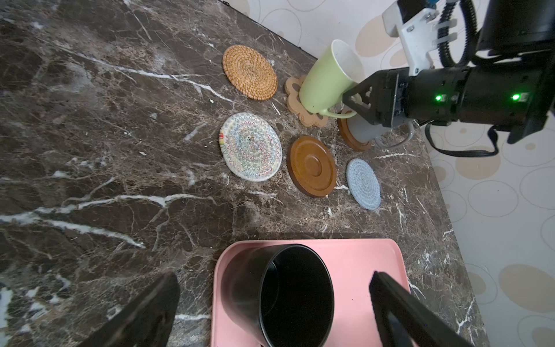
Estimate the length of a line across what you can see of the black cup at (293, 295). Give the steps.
Physical span ≈ 11.7 cm
Edges: (222, 295), (333, 295)
Apparent span = 333 - 222 = 111 px
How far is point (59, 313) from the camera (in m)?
0.158
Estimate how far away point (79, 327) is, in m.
0.162
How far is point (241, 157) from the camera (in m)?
0.283
